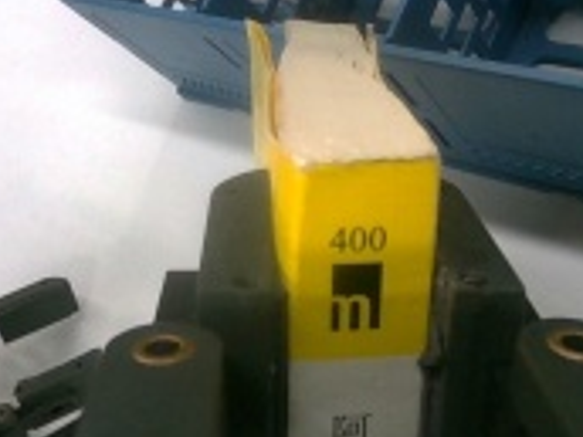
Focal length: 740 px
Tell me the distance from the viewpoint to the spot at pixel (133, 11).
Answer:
~0.288m.
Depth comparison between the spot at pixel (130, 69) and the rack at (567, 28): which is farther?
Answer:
The spot at pixel (130, 69).
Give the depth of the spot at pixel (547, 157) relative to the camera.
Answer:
~0.249m.
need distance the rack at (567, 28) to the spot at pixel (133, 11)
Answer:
~0.173m.
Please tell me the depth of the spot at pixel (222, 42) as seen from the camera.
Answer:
~0.275m.
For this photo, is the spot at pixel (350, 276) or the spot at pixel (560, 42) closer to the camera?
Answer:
The spot at pixel (350, 276).
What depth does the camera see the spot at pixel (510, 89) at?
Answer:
~0.207m.
